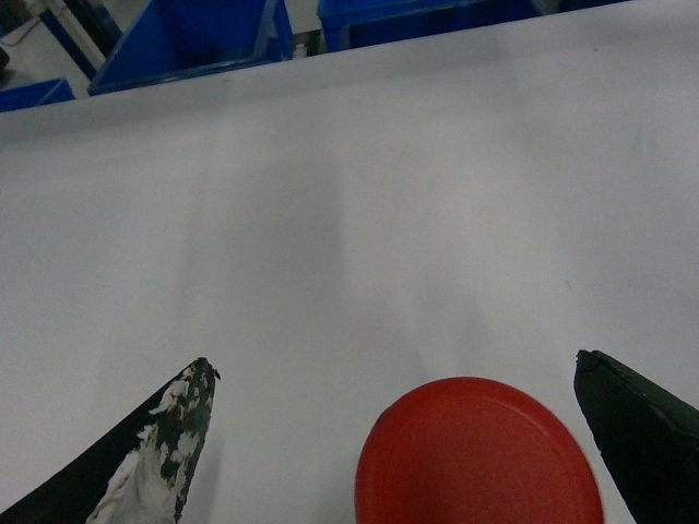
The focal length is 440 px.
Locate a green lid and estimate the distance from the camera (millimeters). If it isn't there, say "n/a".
n/a
Now find how far the spot at pixel (182, 155) is from the spot at pixel (443, 144).
Approx. 127 millimetres
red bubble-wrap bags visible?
No
Is there a red button in this image?
Yes
The spot at pixel (622, 461) is how far from the camera?
Approx. 84 millimetres
